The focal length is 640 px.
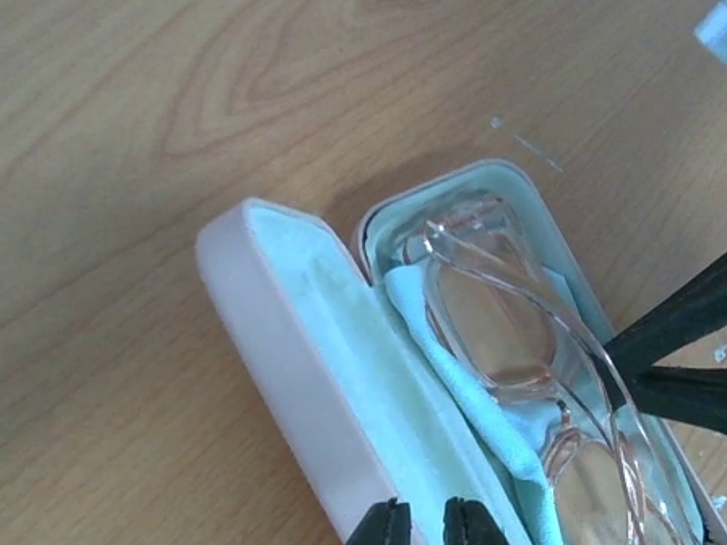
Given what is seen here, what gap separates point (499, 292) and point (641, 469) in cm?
7.5

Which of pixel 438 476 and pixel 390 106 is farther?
pixel 390 106

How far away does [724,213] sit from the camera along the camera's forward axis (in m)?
0.255

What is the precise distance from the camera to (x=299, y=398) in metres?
0.137

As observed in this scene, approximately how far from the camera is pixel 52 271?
181 mm

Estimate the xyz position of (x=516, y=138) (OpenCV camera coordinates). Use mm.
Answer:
(58, -50, 237)

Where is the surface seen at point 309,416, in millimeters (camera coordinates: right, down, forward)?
(-12, 31, 138)

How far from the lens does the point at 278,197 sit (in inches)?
8.07

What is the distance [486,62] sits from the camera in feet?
0.800

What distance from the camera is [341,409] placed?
137mm

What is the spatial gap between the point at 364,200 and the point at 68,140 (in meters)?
0.089

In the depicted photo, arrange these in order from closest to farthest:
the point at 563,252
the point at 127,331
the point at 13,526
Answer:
the point at 13,526 → the point at 127,331 → the point at 563,252

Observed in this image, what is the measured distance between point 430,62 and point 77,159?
125mm

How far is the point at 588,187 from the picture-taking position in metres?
0.240

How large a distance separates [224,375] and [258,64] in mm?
104

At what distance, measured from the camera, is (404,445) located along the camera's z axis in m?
0.161

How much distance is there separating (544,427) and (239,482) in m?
0.092

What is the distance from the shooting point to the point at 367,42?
232 mm

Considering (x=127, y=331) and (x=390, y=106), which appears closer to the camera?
(x=127, y=331)

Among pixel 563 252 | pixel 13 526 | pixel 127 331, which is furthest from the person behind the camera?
pixel 563 252

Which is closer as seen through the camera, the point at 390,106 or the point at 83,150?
the point at 83,150

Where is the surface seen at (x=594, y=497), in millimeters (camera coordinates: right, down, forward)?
(73, 71, 192)

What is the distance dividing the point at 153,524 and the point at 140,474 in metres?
0.014
